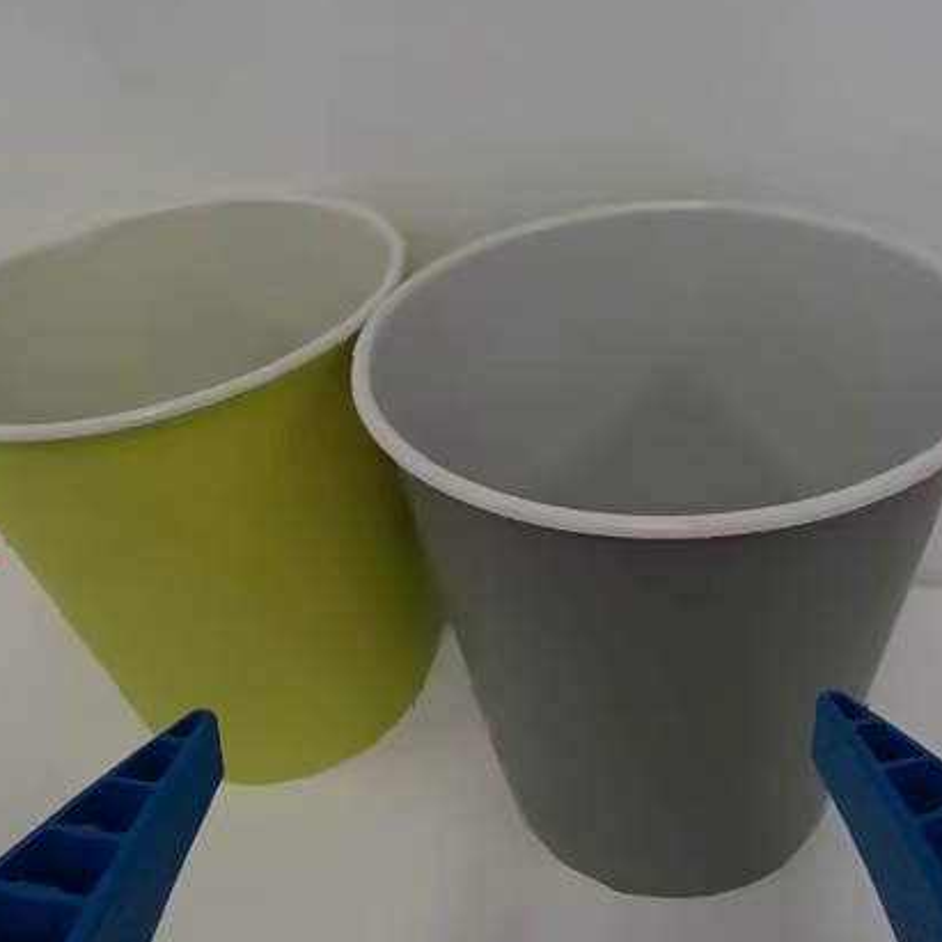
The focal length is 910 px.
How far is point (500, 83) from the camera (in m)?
0.38
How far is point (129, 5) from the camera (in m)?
0.38
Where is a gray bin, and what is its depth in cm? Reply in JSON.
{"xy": [672, 578], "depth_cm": 23.2}
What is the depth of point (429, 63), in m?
0.38
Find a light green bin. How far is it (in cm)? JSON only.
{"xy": [189, 535], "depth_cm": 32.4}
